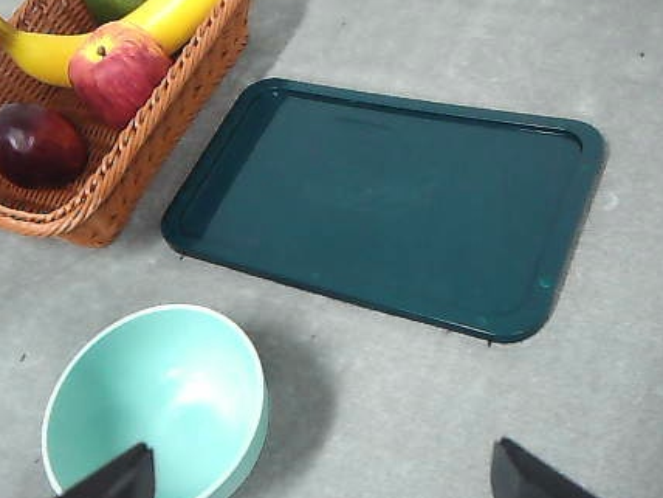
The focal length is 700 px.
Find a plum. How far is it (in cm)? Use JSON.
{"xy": [33, 141], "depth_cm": 48.6}
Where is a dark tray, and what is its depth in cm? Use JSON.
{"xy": [386, 207], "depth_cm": 45.4}
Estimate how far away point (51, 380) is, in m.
0.452
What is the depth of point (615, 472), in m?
0.340
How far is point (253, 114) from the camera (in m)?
0.530
